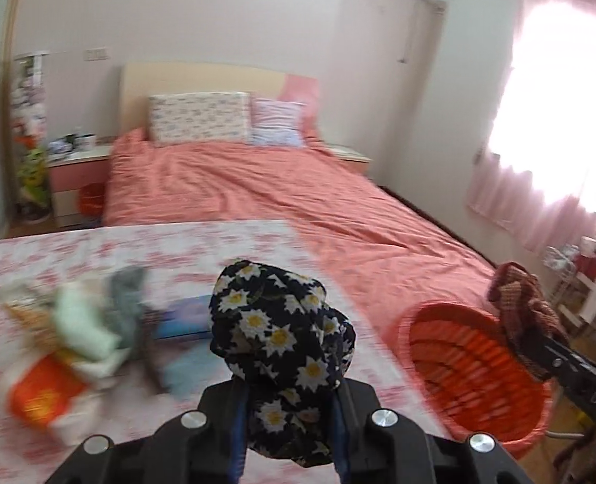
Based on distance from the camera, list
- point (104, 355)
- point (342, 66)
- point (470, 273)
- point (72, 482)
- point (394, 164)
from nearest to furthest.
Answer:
point (72, 482), point (104, 355), point (470, 273), point (342, 66), point (394, 164)

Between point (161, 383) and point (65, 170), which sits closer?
point (161, 383)

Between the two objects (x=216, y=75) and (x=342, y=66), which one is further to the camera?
(x=342, y=66)

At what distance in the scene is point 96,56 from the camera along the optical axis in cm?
157.9

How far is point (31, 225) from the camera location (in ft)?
5.33

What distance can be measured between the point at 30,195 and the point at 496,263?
11.596 feet

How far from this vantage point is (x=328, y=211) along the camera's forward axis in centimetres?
139.3

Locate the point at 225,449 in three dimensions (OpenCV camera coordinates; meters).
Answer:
(-0.017, 0.048, 0.064)

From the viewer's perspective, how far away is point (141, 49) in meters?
1.72

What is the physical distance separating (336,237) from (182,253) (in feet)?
2.60

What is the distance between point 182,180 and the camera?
138.2 centimetres

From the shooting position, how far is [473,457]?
0.05 metres

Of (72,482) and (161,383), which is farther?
(161,383)

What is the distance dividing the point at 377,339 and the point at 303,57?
2.50m

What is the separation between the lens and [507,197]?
2176 mm

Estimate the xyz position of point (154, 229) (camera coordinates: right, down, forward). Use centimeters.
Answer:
(-23.1, -2.5, 48.8)

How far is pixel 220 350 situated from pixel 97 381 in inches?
7.30

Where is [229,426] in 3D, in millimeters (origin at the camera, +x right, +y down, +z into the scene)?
(-17, 46, 70)

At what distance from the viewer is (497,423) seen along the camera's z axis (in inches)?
15.75

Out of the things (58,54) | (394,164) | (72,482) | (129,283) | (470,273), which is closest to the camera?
(72,482)

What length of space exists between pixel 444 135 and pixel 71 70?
3042 millimetres

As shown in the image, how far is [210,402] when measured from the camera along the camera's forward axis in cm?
8.1

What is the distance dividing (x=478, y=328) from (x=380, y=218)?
0.99m
